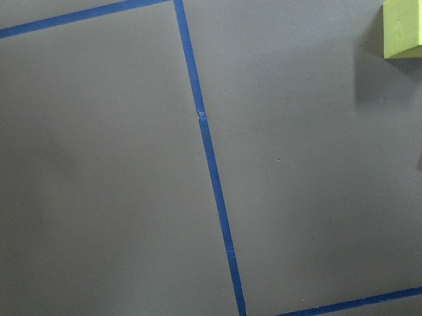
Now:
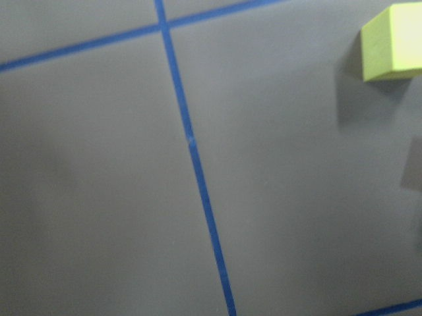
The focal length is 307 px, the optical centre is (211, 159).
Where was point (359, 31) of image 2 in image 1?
[381, 5]
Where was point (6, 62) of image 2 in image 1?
[9, 27]
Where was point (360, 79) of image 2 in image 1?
[380, 57]
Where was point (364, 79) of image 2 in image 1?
[385, 57]
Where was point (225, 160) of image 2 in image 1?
[236, 137]
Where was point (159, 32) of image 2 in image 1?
[171, 0]
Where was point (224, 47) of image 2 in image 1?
[240, 18]
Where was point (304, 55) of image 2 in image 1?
[323, 29]
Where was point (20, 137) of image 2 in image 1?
[23, 107]
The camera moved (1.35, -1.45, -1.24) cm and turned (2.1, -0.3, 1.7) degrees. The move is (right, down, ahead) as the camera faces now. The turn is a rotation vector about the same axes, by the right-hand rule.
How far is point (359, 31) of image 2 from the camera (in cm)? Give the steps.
Match in image 1: (381, 5)
Lens distortion: small
Corrected for the turn = (381, 5) rotated by (-2.1, 0.3, -1.7) degrees = (376, 14)
Shift in x = 376 − 359 = 17 px
Pixels from centre = 376 − 211 = 165 px
Depth = (focal length × move right − pixels from centre × move ahead) / shift = (307 × 1.35 − 165 × (-1.24)) / 17 = (414.45 − (-204.6)) / 17 = 619.05 / 17 = 36.4 cm
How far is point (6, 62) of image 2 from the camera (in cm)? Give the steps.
Match in image 1: (9, 27)
Lens distortion: small
Corrected for the turn = (9, 27) rotated by (-2.1, 0.3, -1.7) degrees = (11, 46)
Shift in y = 46 − 62 = -16 px
Pixels from centre = 46 − 159 = -113 px
Depth = (focal length × move down − pixels from centre × move ahead) / shift = (307 × (-1.45) − (-113) × (-1.24)) / (-16) = (-445.15 − 140.12) / (-16) = -585.27 / (-16) = 36.6 cm
